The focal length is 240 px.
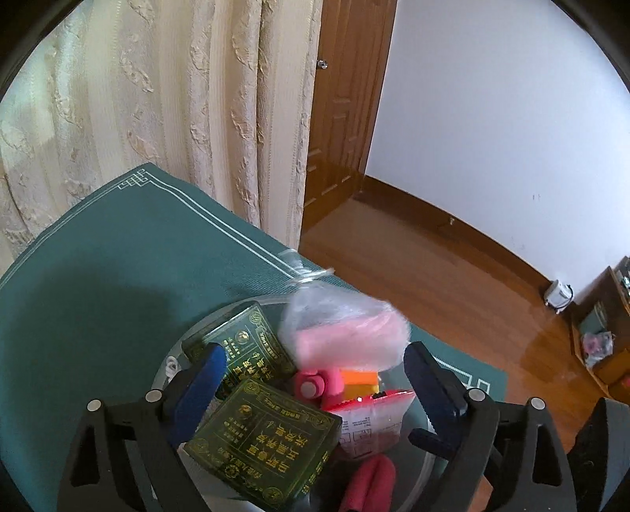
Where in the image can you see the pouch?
(347,335)

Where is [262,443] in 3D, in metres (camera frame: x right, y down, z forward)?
(-0.028, 0.088, 0.103)

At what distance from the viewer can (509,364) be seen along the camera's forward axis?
38.62 inches

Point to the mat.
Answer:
(99,256)

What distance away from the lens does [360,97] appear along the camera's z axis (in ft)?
3.58

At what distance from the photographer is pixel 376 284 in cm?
123.9

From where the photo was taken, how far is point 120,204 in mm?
322

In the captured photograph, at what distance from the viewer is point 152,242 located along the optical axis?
278mm

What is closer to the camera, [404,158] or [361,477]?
[361,477]

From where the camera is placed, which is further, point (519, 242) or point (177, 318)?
point (519, 242)

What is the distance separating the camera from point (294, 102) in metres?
0.51

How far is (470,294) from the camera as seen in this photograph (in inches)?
49.99

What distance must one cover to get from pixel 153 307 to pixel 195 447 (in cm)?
17.6

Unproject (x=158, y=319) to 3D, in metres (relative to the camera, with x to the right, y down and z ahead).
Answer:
(-0.165, 0.046, 0.214)

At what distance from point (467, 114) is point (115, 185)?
169.3 centimetres

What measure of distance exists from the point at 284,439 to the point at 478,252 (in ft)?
6.27

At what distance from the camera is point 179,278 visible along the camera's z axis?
249mm

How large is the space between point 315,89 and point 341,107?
0.834 ft

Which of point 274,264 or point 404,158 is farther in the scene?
point 404,158
